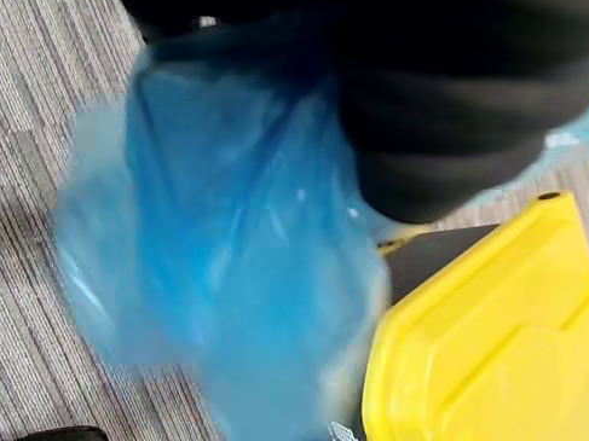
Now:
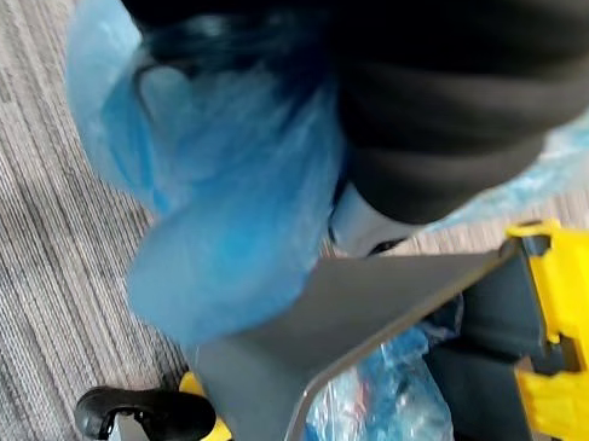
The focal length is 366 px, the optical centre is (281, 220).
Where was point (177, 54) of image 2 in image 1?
on the gripper
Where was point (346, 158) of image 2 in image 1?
on the gripper
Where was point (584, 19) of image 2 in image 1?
on the gripper
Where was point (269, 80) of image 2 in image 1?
moved
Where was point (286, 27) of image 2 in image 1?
on the gripper
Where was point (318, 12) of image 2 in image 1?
on the gripper
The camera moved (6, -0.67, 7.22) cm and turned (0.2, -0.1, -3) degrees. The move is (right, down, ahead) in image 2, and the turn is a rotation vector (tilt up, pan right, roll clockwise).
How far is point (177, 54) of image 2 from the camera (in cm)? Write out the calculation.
Match in image 1: it moves with the camera, so can't triangulate
Estimated depth: about 8.0 cm
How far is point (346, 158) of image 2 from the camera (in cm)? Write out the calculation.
Match in image 1: it moves with the camera, so can't triangulate
Estimated depth: about 8.3 cm
